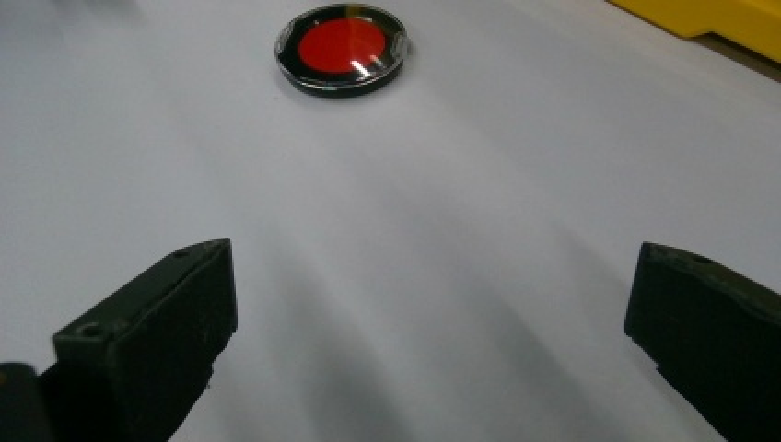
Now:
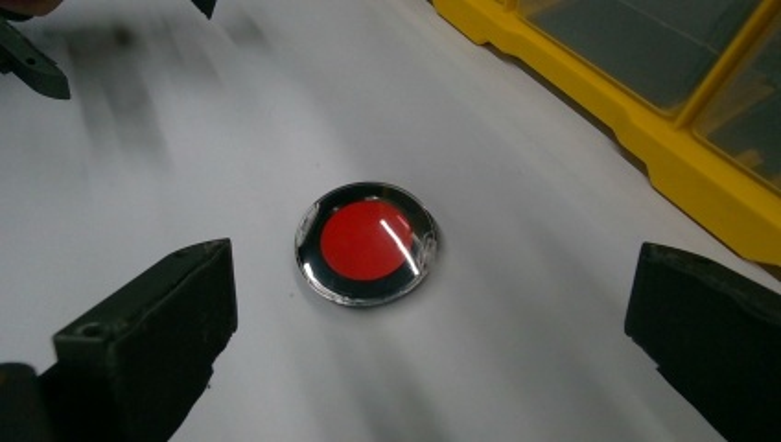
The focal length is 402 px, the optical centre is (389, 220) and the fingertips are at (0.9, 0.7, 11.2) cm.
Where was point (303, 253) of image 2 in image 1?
[282, 58]
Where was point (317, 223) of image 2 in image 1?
[294, 37]
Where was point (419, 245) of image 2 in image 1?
[391, 44]
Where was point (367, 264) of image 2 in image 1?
[344, 60]
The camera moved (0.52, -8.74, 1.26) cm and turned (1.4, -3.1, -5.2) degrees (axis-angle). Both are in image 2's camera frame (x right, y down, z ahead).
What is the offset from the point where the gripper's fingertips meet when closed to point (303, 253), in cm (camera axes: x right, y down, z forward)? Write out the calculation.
Same point in image 1: (282, 58)
Lens distortion: small
Without the rotation = (282, 58) rotated by (-1.4, 3.1, 5.2) degrees = (320, 63)
Disparity in y = 63 − 253 = -190 px
Pixels from centre = 63 − 220 = -157 px
Depth = (focal length × move down − pixels from centre × move ahead) ÷ disparity = (402 × (-8.74) − (-157) × 1.26) ÷ (-190) = (-3513.48 − (-197.82)) ÷ (-190) = -3315.66 ÷ (-190) = 17.5 cm
Right of the camera = (x − centre x) × depth ÷ focal length = (303 − 389) × 17.5 ÷ 402 = -3.7 cm
Down from the camera = (y − centre y) × depth ÷ focal length = (253 − 220) × 17.5 ÷ 402 = 1.4 cm
Offset = (right, down, depth) − fingertips = (-3.7, 1.4, 17.5) − (0.9, 0.7, 11.2) = (-4.6, 0.7, 6.3) cm
Between the fingers? no
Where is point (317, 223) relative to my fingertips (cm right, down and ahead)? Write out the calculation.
Same point in image 1: (294, 37)
Lens distortion: small
Without the rotation = (294, 37) rotated by (-1.4, 3.1, 5.2) degrees = (334, 44)
Disparity in y = 44 − 223 = -179 px
Pixels from centre = 44 − 220 = -176 px
Depth = (focal length × move down − pixels from centre × move ahead) ÷ disparity = (402 × (-8.74) − (-176) × 1.26) ÷ (-179) = (-3513.48 − (-221.76)) ÷ (-179) = -3291.72 ÷ (-179) = 18.4 cm
Right of the camera = (x − centre x) × depth ÷ focal length = (317 − 389) × 18.4 ÷ 402 = -3.3 cm
Down from the camera = (y − centre y) × depth ÷ focal length = (223 − 220) × 18.4 ÷ 402 = 0.1 cm
Offset = (right, down, depth) − fingertips = (-3.3, 0.1, 18.4) − (0.9, 0.7, 11.2) = (-4.2, -0.6, 7.2) cm
Between the fingers? no
